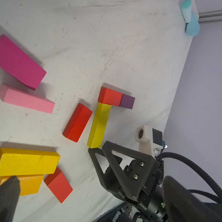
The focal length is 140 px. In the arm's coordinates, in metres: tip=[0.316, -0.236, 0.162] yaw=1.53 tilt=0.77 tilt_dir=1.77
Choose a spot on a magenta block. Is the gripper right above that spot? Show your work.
Magenta block: pixel (16, 62)
Going straight down, the gripper lands at: (19, 119)
Offset right in the image ≈ 0.000 m
Offset up in the image ≈ 0.070 m
Image right, in the arm's axes = (cos(yaw), sin(yaw)) = (cos(1.53), sin(1.53)) = (0.041, 0.999)
Image up, in the arm's axes = (-sin(yaw), cos(yaw)) = (-0.999, 0.041)
Move = offset right × image right + offset up × image up = 0.000 × (0.041, 0.999) + 0.070 × (-0.999, 0.041) = (-0.070, 0.003) m
Goal = tip + move = (0.316, -0.236) + (-0.070, 0.003) = (0.246, -0.233) m
Distance to move = √((-0.070)² + 0.003²) = 0.070 m
Lined up (within 0.02 m)? 0.070 ≥ 0.02, so no
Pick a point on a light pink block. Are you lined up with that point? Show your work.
Light pink block: pixel (26, 98)
Going straight down, the gripper lands at: (19, 119)
Offset right in the image ≈ 0.003 m
Offset up in the image ≈ 0.031 m
Image right, in the arm's axes = (cos(yaw), sin(yaw)) = (cos(1.53), sin(1.53)) = (0.041, 0.999)
Image up, in the arm's axes = (-sin(yaw), cos(yaw)) = (-0.999, 0.041)
Move = offset right × image right + offset up × image up = 0.003 × (0.041, 0.999) + 0.031 × (-0.999, 0.041) = (-0.031, 0.004) m
Goal = tip + move = (0.316, -0.236) + (-0.031, 0.004) = (0.285, -0.232) m
Distance to move = √((-0.031)² + 0.004²) = 0.031 m
Lined up (within 0.02 m)? 0.031 ≥ 0.02, so no
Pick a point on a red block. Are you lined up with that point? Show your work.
Red block: pixel (110, 96)
Going straight down, the gripper lands at: (19, 119)
Offset right in the image ≈ 0.171 m
Offset up in the image ≈ 0.000 m
Image right, in the arm's axes = (cos(yaw), sin(yaw)) = (cos(1.53), sin(1.53)) = (0.041, 0.999)
Image up, in the arm's axes = (-sin(yaw), cos(yaw)) = (-0.999, 0.041)
Move = offset right × image right + offset up × image up = 0.171 × (0.041, 0.999) + 0.000 × (-0.999, 0.041) = (0.007, 0.171) m
Goal = tip + move = (0.316, -0.236) + (0.007, 0.171) = (0.323, -0.065) m
Distance to move = √(0.007² + 0.171²) = 0.171 m
Lined up (within 0.02 m)? 0.171 ≥ 0.02, so no
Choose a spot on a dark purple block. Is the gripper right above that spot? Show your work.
Dark purple block: pixel (127, 101)
Going straight down, the gripper lands at: (19, 119)
Offset right in the image ≈ 0.232 m
Offset up in the image ≈ -0.022 m (measured parallel to the ground, though from here the point appears above the landing spot)
Image right, in the arm's axes = (cos(yaw), sin(yaw)) = (cos(1.53), sin(1.53)) = (0.041, 0.999)
Image up, in the arm's axes = (-sin(yaw), cos(yaw)) = (-0.999, 0.041)
Move = offset right × image right + offset up × image up = 0.232 × (0.041, 0.999) + (-0.022) × (-0.999, 0.041) = (0.031, 0.231) m
Goal = tip + move = (0.316, -0.236) + (0.031, 0.231) = (0.347, -0.005) m
Distance to move = √(0.031² + 0.231²) = 0.233 m
Lined up (within 0.02 m)? 0.233 ≥ 0.02, so no
